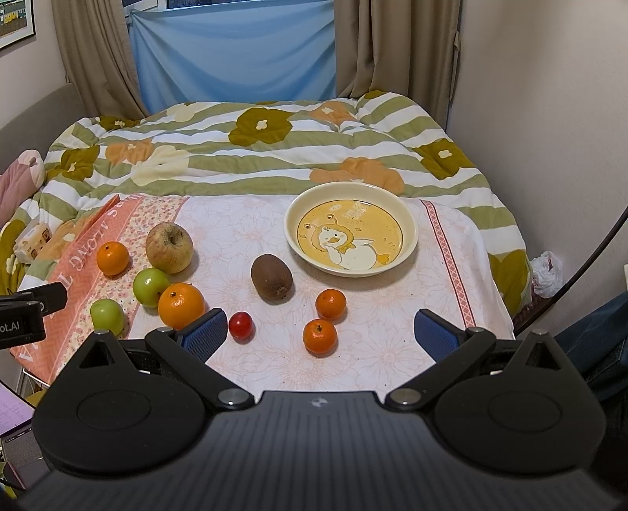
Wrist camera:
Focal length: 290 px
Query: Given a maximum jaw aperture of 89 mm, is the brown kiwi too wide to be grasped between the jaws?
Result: no
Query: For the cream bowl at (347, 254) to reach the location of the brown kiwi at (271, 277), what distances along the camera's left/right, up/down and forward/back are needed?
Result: left 100 mm; down 26 mm; back 63 mm
